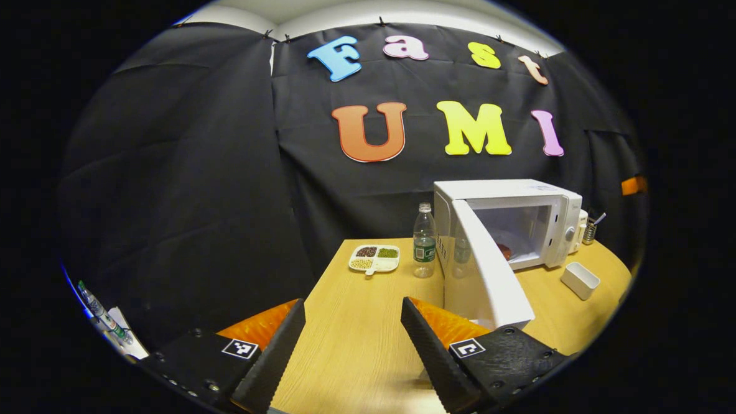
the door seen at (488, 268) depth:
14.6 cm
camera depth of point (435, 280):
45.6 cm
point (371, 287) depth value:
45.8 cm
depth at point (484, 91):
66.9 cm
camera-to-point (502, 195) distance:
35.9 cm
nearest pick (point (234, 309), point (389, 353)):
point (389, 353)
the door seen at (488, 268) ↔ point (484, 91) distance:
98.2 cm
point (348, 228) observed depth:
81.6 cm
